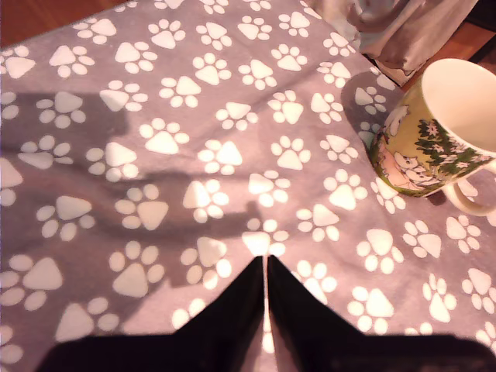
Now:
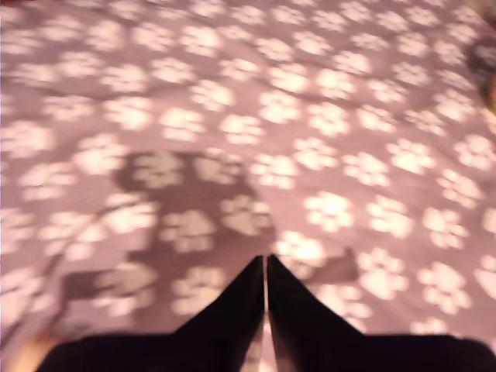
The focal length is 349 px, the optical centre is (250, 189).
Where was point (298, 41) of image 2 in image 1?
[143, 140]
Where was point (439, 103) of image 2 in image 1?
[328, 190]
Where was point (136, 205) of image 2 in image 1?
out of view
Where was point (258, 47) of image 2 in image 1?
[86, 167]
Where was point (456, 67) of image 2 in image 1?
[336, 128]
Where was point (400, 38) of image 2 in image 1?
[268, 101]
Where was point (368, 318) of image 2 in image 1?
out of view
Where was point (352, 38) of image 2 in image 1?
[212, 115]
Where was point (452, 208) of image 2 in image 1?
hidden
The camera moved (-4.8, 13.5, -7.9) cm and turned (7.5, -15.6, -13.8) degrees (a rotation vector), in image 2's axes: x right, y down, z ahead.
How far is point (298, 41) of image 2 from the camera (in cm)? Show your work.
Same point in image 1: (143, 140)
Lens distortion: small
Without the rotation = (143, 140) rotated by (-7.5, 15.6, 13.8) degrees = (250, 175)
Parallax in y = 175 - 41 = 134 px
Pixels from centre = 175 - 189 = -14 px
Depth = (focal length * move down - pixels from centre * move ahead) / parallax = (349 * 13.5 - (-14) * (-7.9)) / 134 = (4711.5 - 110.6) / 134 = 4600.9 / 134 = 34.3 cm
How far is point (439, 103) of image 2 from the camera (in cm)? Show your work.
Same point in image 1: (328, 190)
Lens distortion: small
Without the rotation = (328, 190) rotated by (-7.5, 15.6, 13.8) degrees = (429, 272)
Parallax in y = 272 - 103 = 169 px
Pixels from centre = 272 - 189 = 83 px
Depth = (focal length * move down - pixels from centre * move ahead) / parallax = (349 * 13.5 - 83 * (-7.9)) / 169 = (4711.5 - (-655.7)) / 169 = 5367.2 / 169 = 31.8 cm
